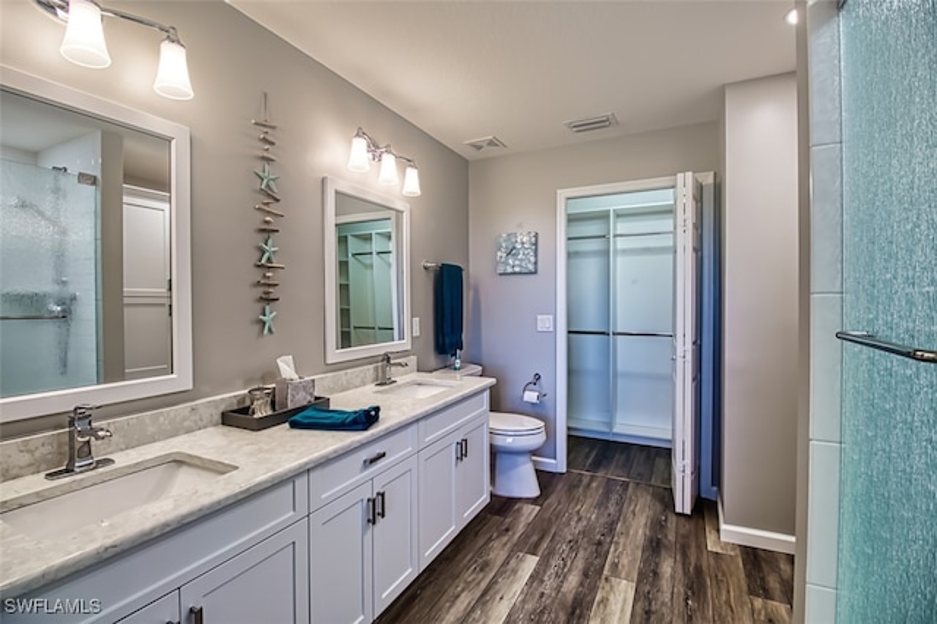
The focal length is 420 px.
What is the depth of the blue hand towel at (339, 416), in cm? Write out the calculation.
Endpoints: (290, 418), (379, 418)
Physical span: about 33.1 cm
Apparent span = 379 - 290 = 89 px
Depth = focal length * physical span / apparent span = 420 * 33.1 / 89 = 156.2 cm
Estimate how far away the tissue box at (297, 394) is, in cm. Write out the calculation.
Endpoints: (274, 394), (315, 394)
Physical span: about 16.5 cm
Apparent span = 315 - 274 = 41 px
Depth = focal length * physical span / apparent span = 420 * 16.5 / 41 = 169.0 cm
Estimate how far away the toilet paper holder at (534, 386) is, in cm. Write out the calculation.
Endpoints: (535, 372), (535, 404)
Physical span: about 25.2 cm
Apparent span = 404 - 372 = 32 px
Depth = focal length * physical span / apparent span = 420 * 25.2 / 32 = 330.8 cm
